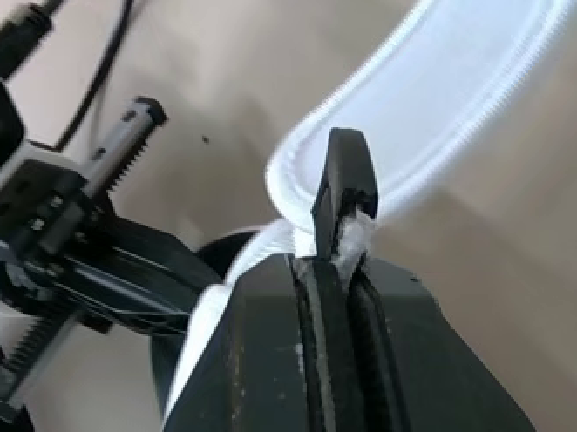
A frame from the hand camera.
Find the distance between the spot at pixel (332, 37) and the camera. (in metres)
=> about 0.214 metres
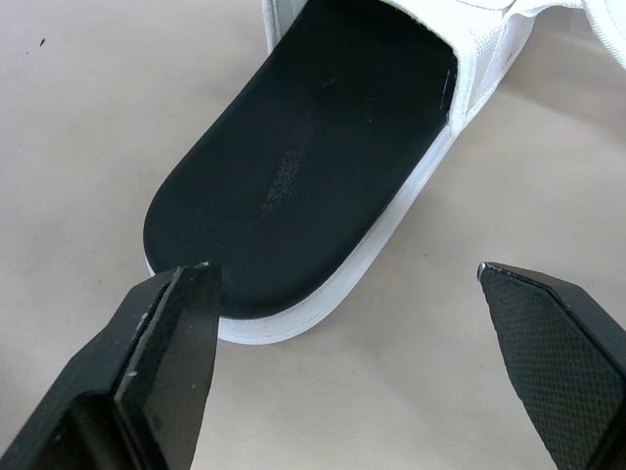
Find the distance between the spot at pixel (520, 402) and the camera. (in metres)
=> about 0.107 metres
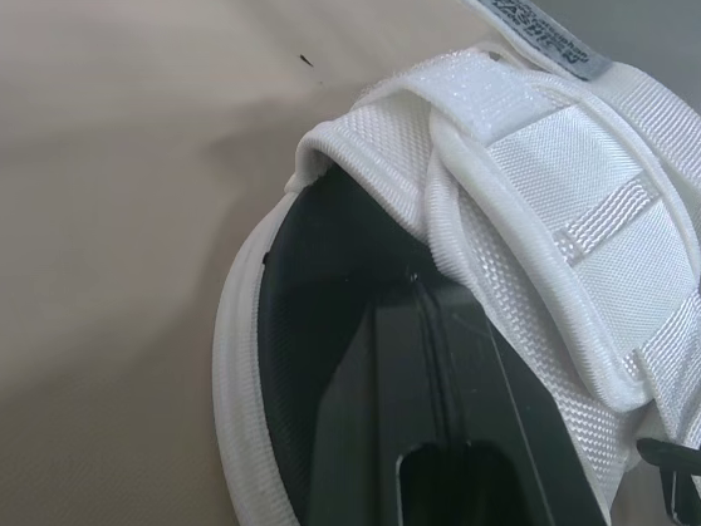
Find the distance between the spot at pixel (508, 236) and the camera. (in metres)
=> about 0.085 metres
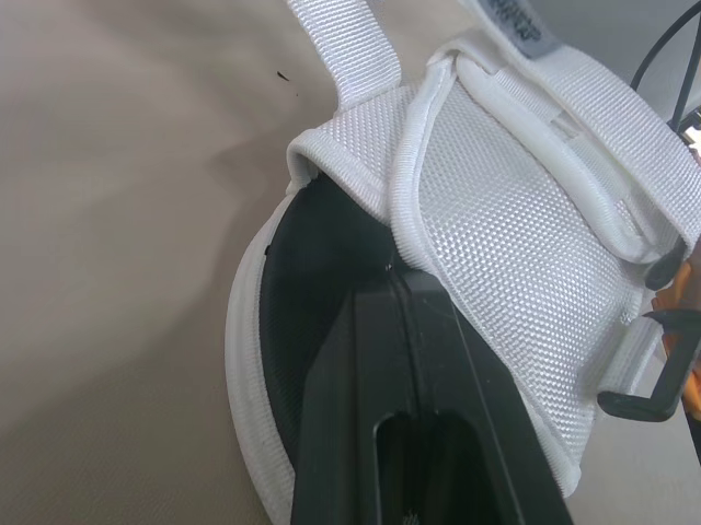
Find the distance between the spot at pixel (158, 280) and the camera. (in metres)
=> about 0.099 metres
